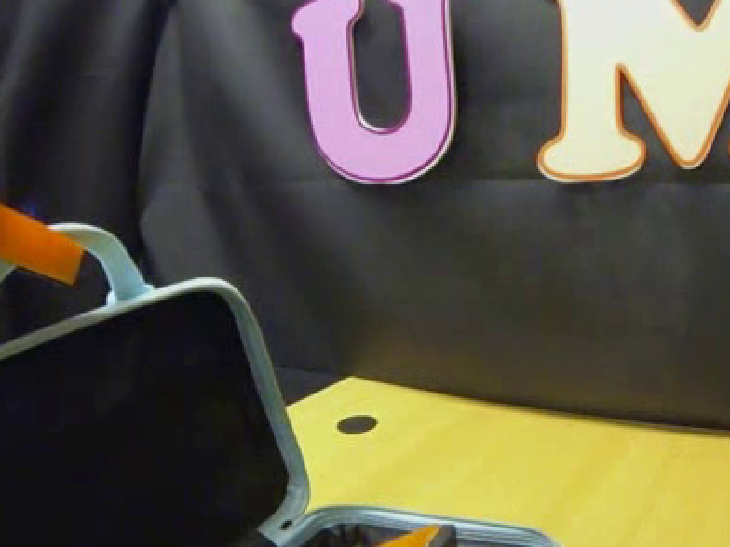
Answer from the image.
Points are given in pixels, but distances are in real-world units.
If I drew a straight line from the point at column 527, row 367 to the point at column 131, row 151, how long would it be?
844 mm
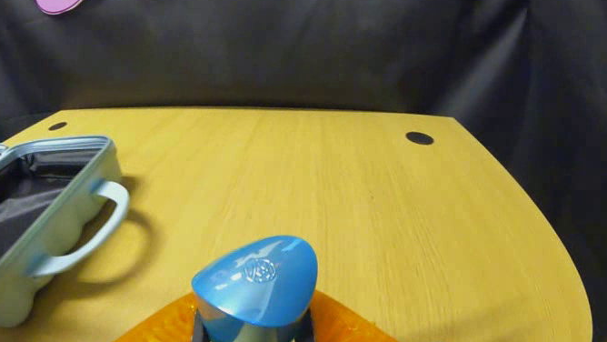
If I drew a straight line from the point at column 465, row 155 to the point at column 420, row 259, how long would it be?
319 mm
